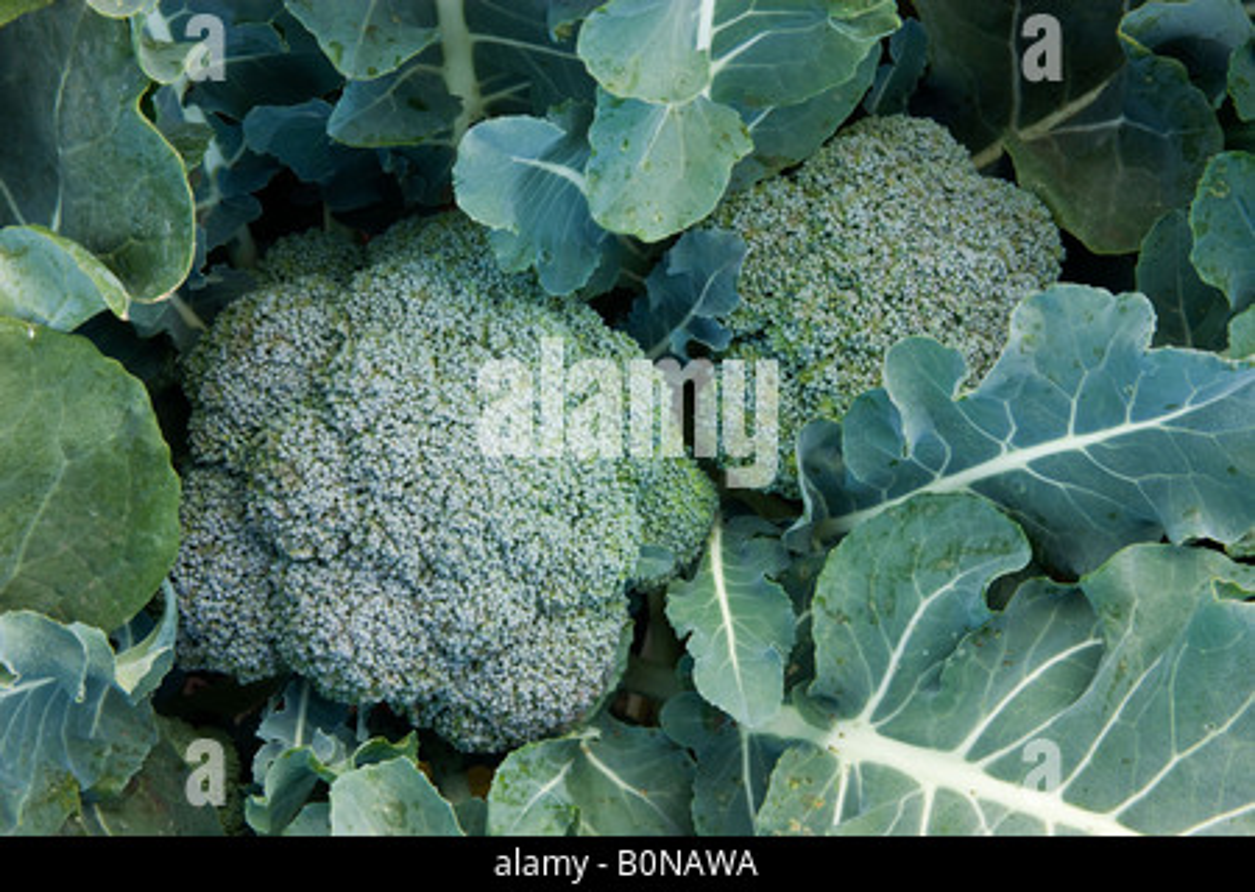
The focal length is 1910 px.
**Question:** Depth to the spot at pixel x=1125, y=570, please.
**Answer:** approximately 532 mm

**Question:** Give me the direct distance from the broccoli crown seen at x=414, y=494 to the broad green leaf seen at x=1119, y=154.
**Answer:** approximately 250 mm

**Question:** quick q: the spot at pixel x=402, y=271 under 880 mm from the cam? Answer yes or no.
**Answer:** yes

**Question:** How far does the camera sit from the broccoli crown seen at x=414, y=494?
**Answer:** approximately 542 mm

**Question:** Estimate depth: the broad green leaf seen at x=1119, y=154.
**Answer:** approximately 607 mm

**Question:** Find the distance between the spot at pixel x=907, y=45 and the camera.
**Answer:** approximately 597 mm

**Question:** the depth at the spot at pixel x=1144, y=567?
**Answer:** approximately 533 mm

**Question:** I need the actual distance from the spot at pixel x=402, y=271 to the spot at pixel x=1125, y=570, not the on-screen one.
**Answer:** approximately 225 mm

